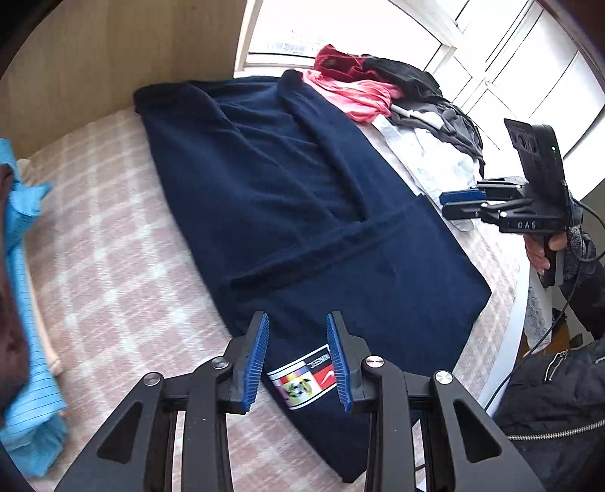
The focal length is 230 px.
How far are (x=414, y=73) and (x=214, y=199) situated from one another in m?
0.493

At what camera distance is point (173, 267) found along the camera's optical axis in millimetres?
145

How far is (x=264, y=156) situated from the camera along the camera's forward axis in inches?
7.95

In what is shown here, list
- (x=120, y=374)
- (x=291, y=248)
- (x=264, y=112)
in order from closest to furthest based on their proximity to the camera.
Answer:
(x=120, y=374) → (x=291, y=248) → (x=264, y=112)

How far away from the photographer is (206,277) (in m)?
0.150

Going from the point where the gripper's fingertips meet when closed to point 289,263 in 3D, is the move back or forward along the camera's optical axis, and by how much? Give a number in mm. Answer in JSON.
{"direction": "forward", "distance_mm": 34}

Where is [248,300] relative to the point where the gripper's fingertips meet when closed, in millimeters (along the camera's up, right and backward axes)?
(5, -34, -19)

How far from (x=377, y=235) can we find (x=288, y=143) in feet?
0.432

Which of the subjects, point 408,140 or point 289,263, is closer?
point 289,263

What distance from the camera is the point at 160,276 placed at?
13.9 centimetres

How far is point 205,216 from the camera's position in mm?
165

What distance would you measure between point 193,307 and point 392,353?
151 mm

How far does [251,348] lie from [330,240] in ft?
0.390

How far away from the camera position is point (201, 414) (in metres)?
0.049

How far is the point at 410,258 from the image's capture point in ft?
0.685

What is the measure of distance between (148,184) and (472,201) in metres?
0.344

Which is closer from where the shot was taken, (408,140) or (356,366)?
(356,366)

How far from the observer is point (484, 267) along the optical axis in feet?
0.892

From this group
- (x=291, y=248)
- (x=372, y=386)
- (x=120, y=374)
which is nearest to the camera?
(x=372, y=386)

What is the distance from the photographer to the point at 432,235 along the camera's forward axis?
238 mm

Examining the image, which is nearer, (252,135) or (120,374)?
(120,374)

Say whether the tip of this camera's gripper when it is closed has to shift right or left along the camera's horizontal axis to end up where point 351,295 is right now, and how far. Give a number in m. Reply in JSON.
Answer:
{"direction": "right", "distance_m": 0.040}

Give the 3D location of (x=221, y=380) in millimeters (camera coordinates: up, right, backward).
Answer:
(-42, -26, -66)

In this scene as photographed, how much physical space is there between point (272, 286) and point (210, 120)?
0.184 m

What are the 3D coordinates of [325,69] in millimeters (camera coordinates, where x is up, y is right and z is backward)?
(368, 50, -350)

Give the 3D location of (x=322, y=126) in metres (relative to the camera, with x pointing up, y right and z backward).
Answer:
(0.158, 0.027, -0.252)

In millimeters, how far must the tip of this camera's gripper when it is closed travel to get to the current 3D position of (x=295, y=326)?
24
